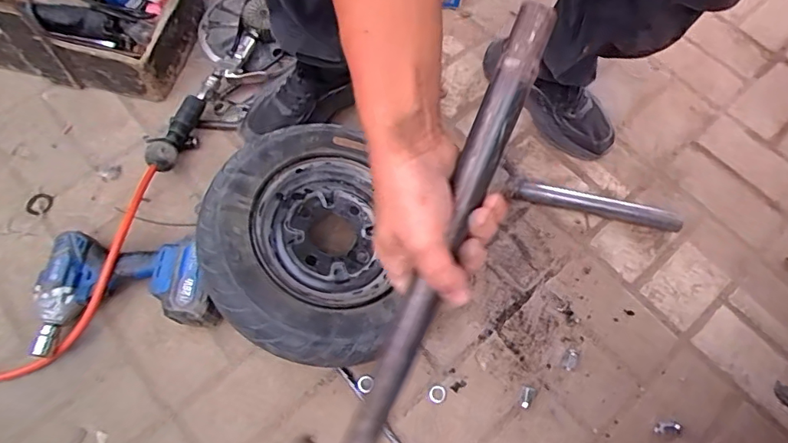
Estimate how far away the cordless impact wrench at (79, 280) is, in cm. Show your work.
Edges: (29, 354), (221, 317)
Real size across the line of sight ≈ 27.2 cm
Size in the image = √((221 - 29)² + (354 - 317)²) = 196 px
Focal length ≈ 500 px
Distance = focal length × real size / size in the image = 500 × 27.2 / 196 = 69.4 cm
